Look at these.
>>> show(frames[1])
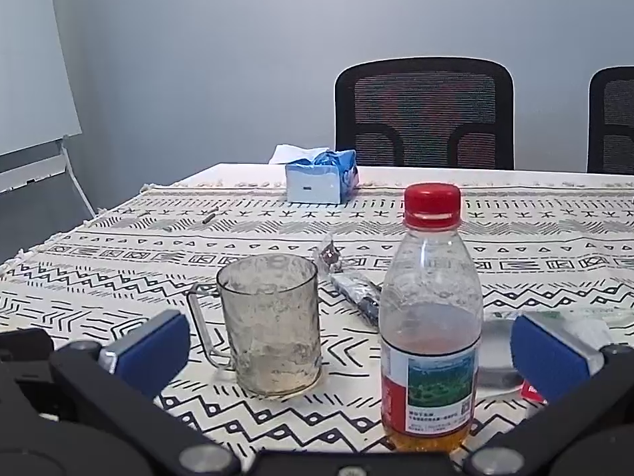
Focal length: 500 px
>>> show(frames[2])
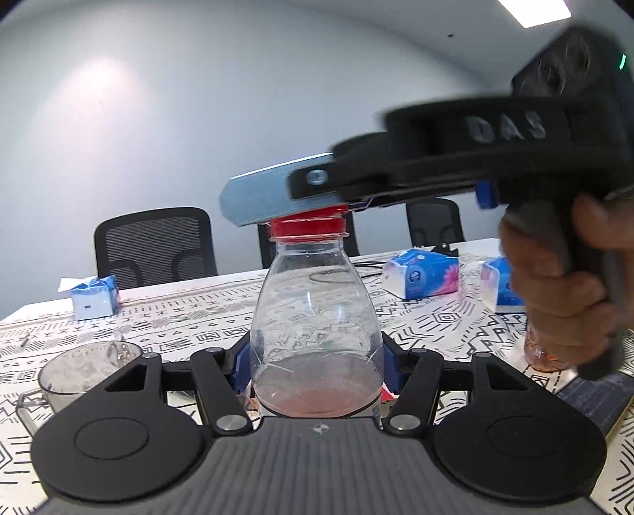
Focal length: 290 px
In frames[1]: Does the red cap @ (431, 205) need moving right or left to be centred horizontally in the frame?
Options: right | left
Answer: left
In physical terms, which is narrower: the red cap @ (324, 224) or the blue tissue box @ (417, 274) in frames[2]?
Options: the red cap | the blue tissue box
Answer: the red cap
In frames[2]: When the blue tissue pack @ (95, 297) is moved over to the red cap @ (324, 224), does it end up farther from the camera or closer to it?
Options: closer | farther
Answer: closer
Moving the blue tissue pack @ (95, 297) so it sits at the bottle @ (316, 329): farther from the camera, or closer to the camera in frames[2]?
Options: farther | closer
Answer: closer
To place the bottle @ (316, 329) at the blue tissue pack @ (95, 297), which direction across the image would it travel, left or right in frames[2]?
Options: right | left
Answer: left
